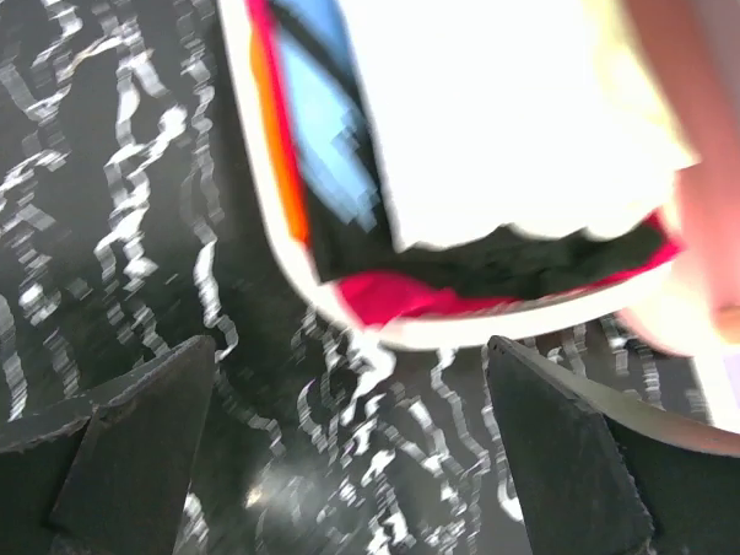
Camera distance of the cloth seen at (517, 91)?
a: 12.3 cm
b: 22.1 cm
=> b
How far laterally do the gripper fingers have to travel to be aligned with the cloth seen at (517, 91)?
a: 7.9 cm left
b: 7.9 cm right
=> b
